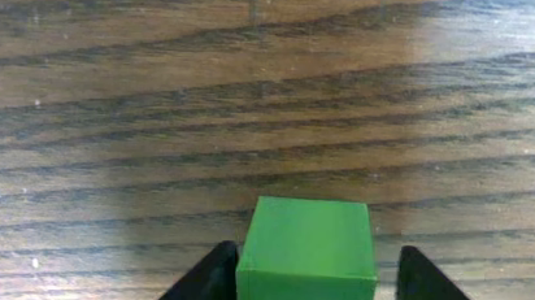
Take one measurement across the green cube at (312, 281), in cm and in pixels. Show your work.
Physical size ≈ 2.5 cm
Endpoints: (238, 281), (375, 281)
Size in pixels = 375 - 238 = 137 px
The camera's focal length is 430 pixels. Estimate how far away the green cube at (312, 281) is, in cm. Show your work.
Depth = focal length · physical size / size in pixels = 430 · 2.5 / 137 = 7.8 cm
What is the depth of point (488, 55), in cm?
8.7
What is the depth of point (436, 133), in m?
0.094
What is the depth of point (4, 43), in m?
0.089
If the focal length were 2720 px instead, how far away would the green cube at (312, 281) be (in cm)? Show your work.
Depth = focal length · physical size / size in pixels = 2720 · 2.5 / 137 = 49.6 cm
